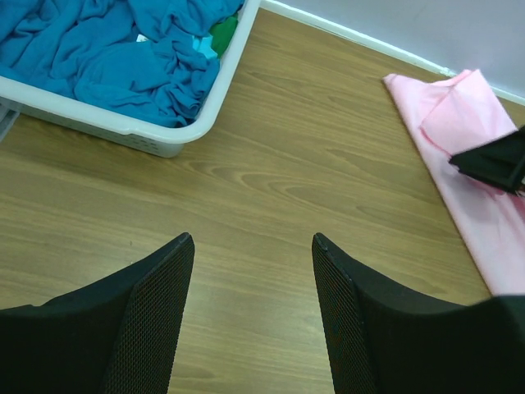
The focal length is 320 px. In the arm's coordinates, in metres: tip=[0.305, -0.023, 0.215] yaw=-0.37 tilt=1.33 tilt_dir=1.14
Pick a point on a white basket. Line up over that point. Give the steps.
White basket: pixel (124, 126)
Going straight down, the gripper lands at: (208, 302)
Error right in the image ≈ -0.088 m
Error up in the image ≈ 0.119 m
Image right, in the arm's axes = (cos(yaw), sin(yaw)) = (cos(-0.37), sin(-0.37)) = (0.932, -0.362)
Image up, in the arm's axes = (-sin(yaw), cos(yaw)) = (0.362, 0.932)
Move = error right × image right + error up × image up = -0.088 × (0.932, -0.362) + 0.119 × (0.362, 0.932) = (-0.039, 0.143) m
Goal = tip + move = (0.305, -0.023) + (-0.039, 0.143) = (0.266, 0.120) m
Length of the move = √((-0.039)² + 0.143²) = 0.148 m
Already lined up (within 0.02 m)? 0.148 ≥ 0.02, so no
